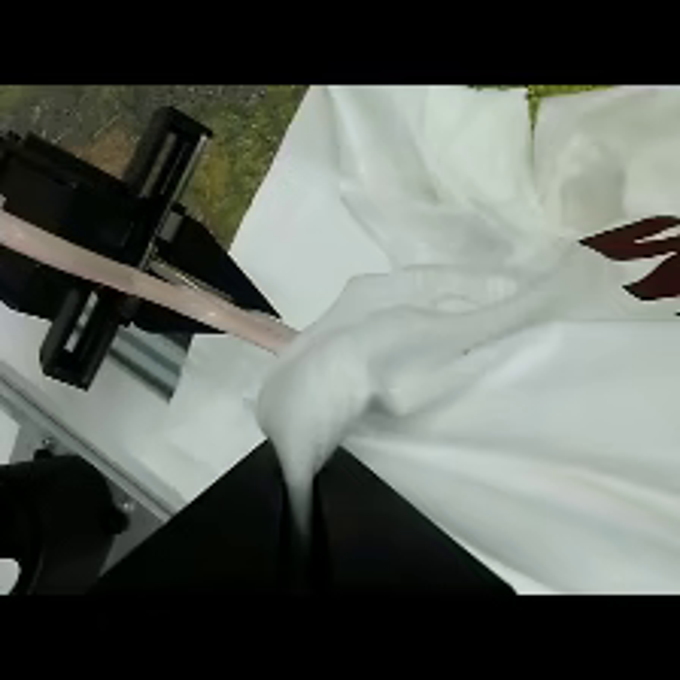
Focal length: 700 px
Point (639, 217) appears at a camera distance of thirty-eight centimetres.
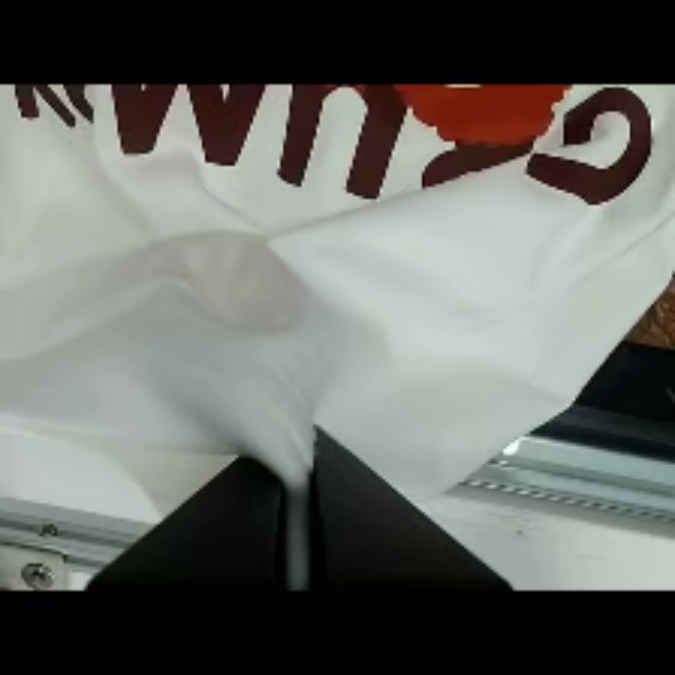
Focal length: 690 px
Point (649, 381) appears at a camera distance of thirty-seven centimetres.
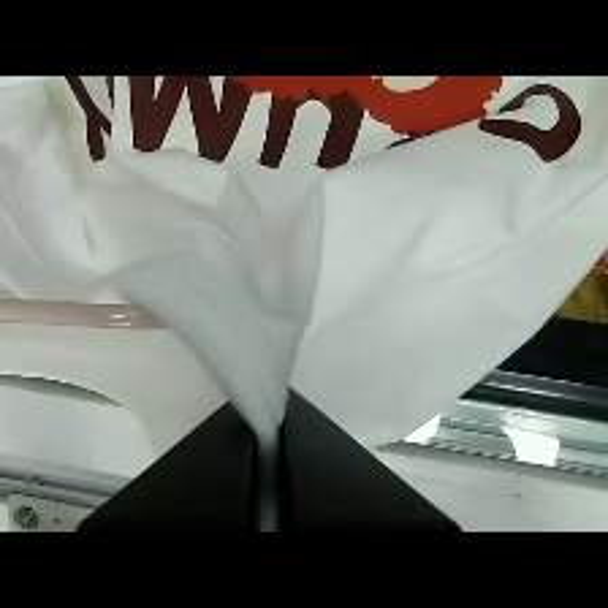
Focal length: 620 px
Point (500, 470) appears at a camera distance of forty-three centimetres.
